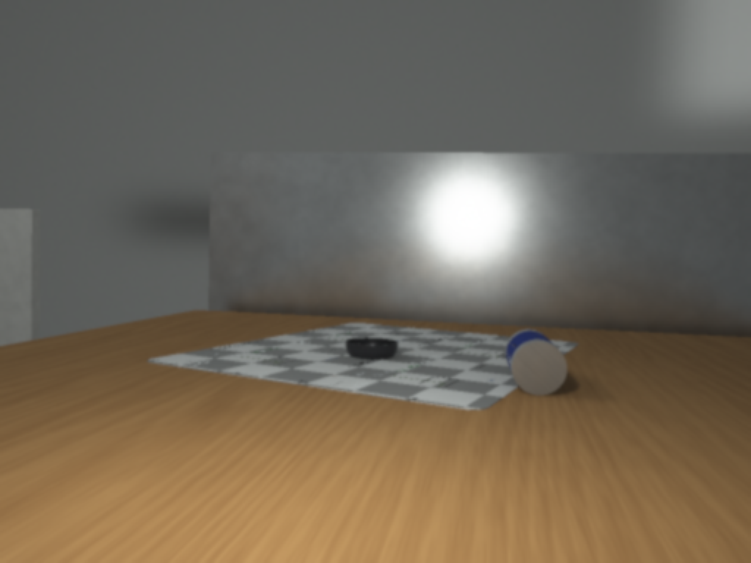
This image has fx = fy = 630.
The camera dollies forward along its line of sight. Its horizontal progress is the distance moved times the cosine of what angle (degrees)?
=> 3
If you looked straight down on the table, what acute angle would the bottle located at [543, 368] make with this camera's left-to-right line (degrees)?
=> 82
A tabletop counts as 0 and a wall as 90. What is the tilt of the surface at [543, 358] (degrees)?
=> 90
